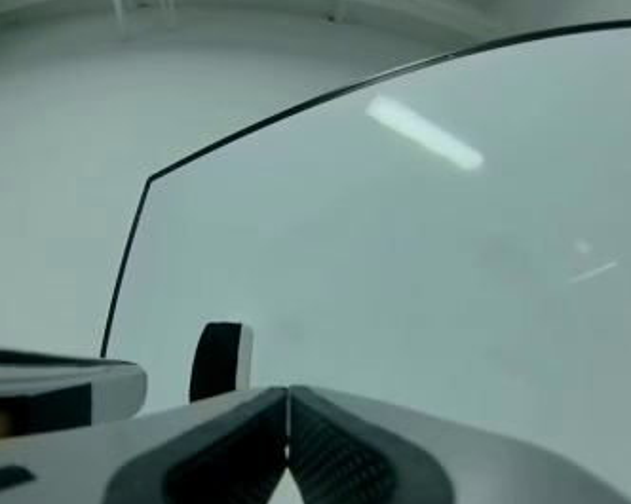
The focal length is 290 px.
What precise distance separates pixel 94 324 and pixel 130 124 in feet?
2.899

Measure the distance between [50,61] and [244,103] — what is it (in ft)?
4.228

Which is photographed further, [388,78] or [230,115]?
[230,115]

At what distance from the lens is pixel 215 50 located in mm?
1390

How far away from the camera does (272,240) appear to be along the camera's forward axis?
34.8 cm

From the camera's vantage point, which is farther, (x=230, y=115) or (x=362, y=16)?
(x=362, y=16)

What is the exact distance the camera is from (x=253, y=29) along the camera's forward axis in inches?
61.33

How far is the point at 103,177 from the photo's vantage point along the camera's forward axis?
0.973m

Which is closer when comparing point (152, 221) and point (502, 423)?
point (502, 423)

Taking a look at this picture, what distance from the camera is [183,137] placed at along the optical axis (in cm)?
112.6

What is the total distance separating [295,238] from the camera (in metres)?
0.336

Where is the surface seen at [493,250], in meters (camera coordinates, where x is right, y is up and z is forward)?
(0.159, 0.000, 0.238)

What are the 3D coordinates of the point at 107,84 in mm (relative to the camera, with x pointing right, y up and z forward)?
(-1065, 861, 1124)

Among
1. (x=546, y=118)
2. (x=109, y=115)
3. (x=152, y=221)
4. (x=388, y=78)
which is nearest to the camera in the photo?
(x=546, y=118)

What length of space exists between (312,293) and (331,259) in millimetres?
41

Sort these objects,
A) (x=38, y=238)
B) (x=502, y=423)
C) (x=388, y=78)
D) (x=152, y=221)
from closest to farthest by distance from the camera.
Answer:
(x=502, y=423)
(x=388, y=78)
(x=152, y=221)
(x=38, y=238)

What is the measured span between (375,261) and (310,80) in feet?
5.026

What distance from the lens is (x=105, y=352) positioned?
0.409 metres

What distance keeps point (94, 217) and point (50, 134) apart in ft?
1.868

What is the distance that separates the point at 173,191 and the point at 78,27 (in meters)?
2.039

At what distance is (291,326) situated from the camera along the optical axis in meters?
0.293

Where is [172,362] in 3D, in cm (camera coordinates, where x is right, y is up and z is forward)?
(-18.5, -14.6, 33.7)

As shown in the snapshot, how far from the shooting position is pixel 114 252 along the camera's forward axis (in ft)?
2.950
